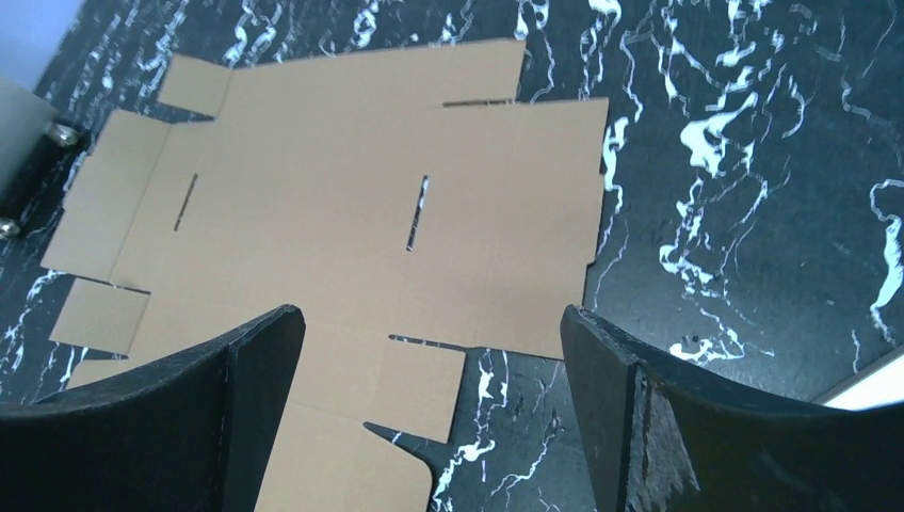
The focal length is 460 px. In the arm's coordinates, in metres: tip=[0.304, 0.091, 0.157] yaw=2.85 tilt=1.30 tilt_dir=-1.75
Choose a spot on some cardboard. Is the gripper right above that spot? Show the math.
Cardboard: pixel (243, 210)
Going straight down, the gripper lands at: (530, 378)
Error right in the picture ≈ -0.243 m
Error up in the picture ≈ 0.161 m
Picture right, in the arm's axes = (cos(yaw), sin(yaw)) = (cos(2.85), sin(2.85)) = (-0.958, 0.287)
Picture up, in the arm's axes = (-sin(yaw), cos(yaw)) = (-0.287, -0.958)
Move = error right * picture right + error up * picture up = -0.243 * (-0.958, 0.287) + 0.161 * (-0.287, -0.958) = (0.187, -0.224) m
New position = tip + move = (0.304, 0.091) + (0.187, -0.224) = (0.491, -0.133) m
Distance to move = sqrt(0.187^2 + (-0.224)^2) = 0.292 m
Lined up (within 0.02 m)? 0.292 >= 0.02, so no
